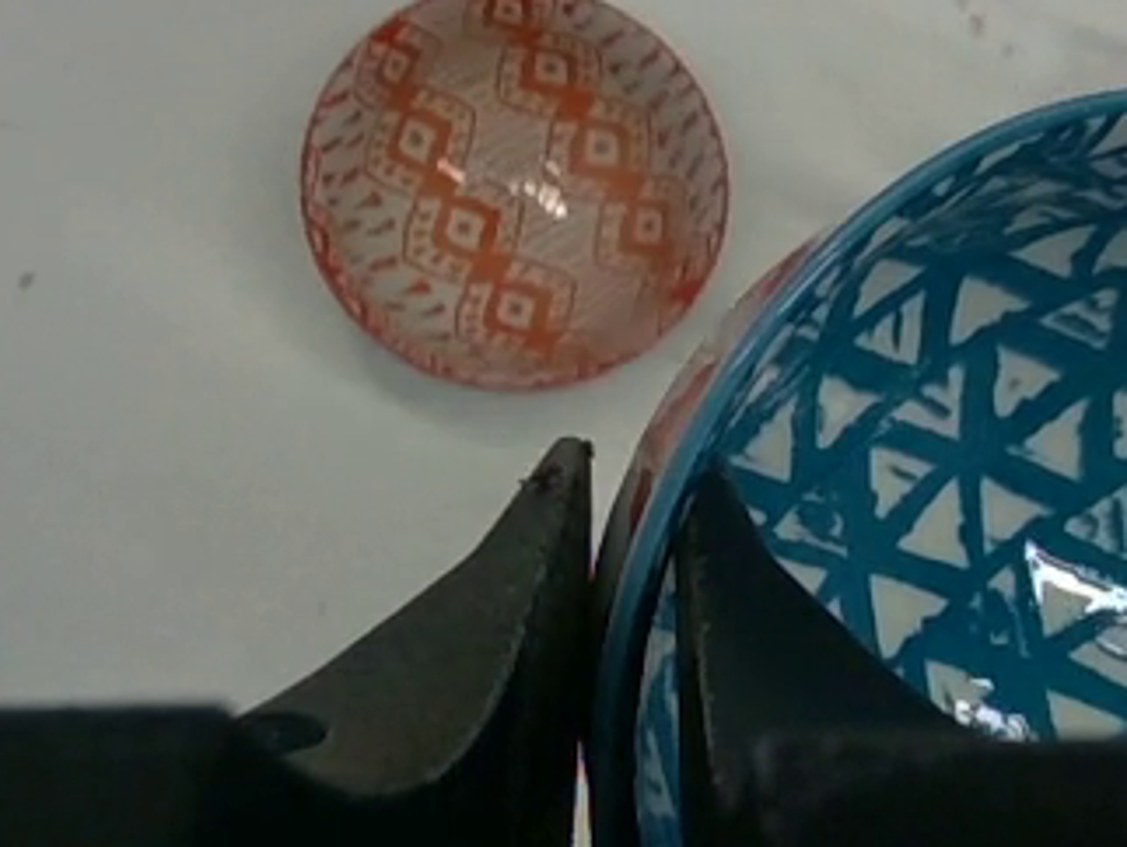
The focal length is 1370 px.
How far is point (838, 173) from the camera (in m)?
0.453
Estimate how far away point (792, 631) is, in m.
0.095
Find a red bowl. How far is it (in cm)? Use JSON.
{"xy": [512, 180], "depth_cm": 42.5}
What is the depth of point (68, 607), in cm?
38.8
